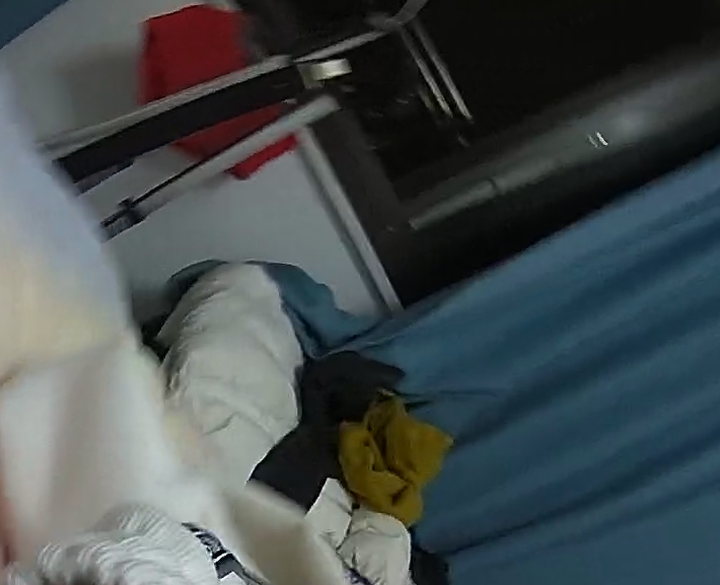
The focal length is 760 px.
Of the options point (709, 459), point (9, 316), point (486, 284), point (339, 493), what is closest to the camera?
point (9, 316)

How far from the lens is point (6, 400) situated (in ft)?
1.138

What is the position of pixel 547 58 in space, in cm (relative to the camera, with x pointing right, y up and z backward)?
(48.1, 58.8, -179.4)

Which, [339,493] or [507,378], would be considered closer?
[339,493]

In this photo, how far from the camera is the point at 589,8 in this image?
69.58 inches

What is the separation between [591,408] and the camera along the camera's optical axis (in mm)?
1782

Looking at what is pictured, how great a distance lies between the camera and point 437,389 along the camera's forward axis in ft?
5.436

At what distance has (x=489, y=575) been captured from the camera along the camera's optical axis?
188.4 cm

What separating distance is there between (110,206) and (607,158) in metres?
1.213

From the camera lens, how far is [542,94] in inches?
71.46

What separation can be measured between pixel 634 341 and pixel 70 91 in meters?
1.424

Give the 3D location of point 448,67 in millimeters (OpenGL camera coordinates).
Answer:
(231, 547, -1784)

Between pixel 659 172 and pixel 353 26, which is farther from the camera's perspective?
pixel 659 172

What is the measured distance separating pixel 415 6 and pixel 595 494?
4.124 feet

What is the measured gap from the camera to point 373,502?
1307mm

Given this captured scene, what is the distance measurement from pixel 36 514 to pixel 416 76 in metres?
1.068

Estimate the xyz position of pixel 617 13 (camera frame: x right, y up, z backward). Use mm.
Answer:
(678, 721, -1773)

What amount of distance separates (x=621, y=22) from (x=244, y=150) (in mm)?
1086

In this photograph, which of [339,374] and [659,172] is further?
[659,172]

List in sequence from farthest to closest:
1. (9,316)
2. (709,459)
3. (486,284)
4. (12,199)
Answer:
(709,459) > (486,284) > (12,199) > (9,316)

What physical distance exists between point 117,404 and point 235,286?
983 mm

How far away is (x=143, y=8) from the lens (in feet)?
5.095

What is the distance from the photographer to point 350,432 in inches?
53.05
